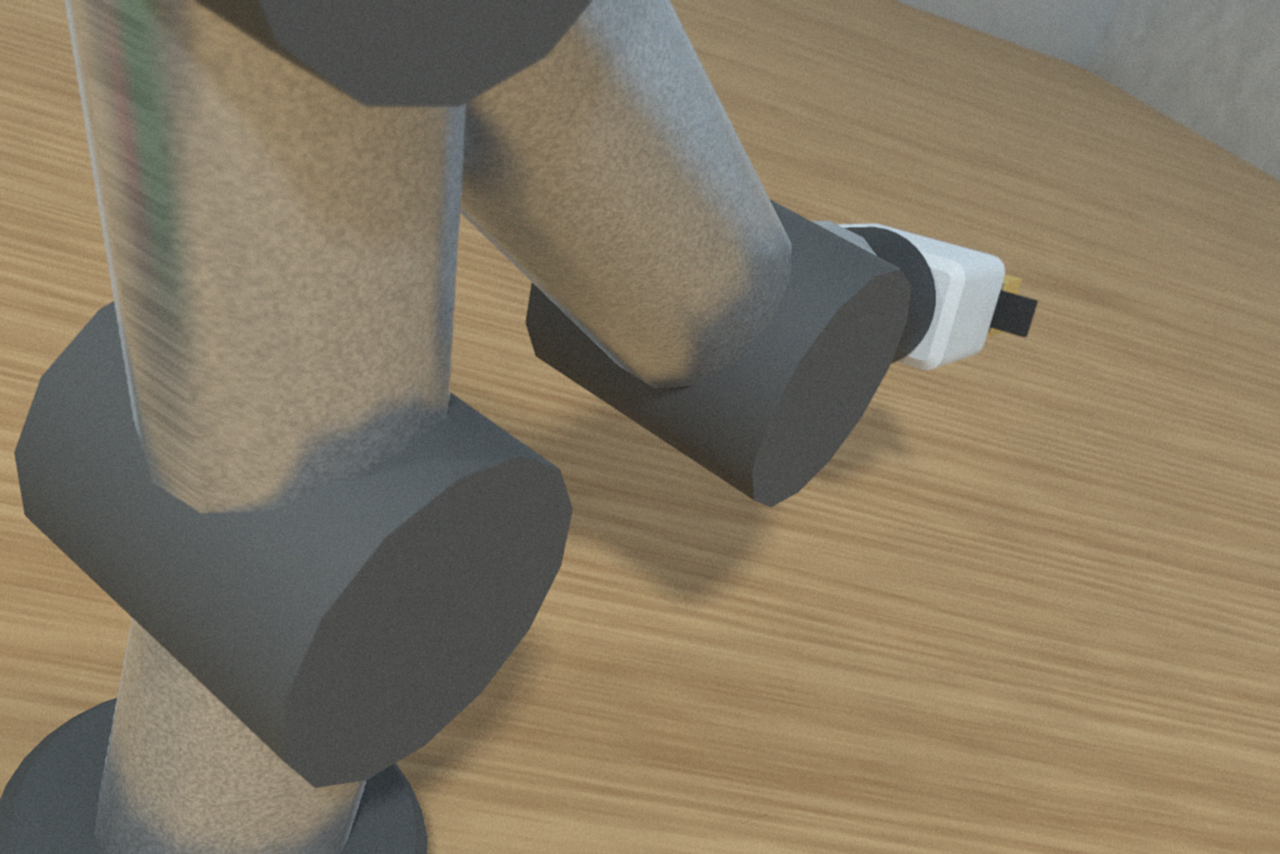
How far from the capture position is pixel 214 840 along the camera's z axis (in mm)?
268

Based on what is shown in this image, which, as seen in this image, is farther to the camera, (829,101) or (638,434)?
(829,101)

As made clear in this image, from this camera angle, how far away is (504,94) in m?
0.203

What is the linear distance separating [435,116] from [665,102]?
0.199 feet

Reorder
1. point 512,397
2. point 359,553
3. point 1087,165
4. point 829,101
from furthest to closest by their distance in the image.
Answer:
point 1087,165 > point 829,101 > point 512,397 > point 359,553

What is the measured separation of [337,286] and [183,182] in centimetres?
2.7

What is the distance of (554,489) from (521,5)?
0.365 ft

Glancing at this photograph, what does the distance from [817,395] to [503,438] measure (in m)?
0.126

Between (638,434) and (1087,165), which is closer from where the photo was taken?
(638,434)

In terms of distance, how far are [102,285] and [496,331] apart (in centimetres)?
20.3

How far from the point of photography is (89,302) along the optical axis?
567 mm

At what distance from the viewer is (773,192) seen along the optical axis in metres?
1.163

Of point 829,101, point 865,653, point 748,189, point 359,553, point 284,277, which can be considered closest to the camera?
point 284,277

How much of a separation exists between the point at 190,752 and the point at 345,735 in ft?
0.136

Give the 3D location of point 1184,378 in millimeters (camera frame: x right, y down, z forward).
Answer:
(476, -42, 1078)

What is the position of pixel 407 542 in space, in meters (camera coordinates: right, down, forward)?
(-0.042, 0.021, 0.220)

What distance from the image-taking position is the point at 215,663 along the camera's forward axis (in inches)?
8.98

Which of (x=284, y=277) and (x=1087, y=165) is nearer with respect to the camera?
(x=284, y=277)

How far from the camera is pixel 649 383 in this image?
1.122ft

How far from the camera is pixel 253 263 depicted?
0.611ft

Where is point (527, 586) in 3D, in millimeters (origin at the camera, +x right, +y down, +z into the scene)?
(-25, 35, 270)

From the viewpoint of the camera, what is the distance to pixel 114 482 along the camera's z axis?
0.236m

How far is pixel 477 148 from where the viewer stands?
21.5 cm
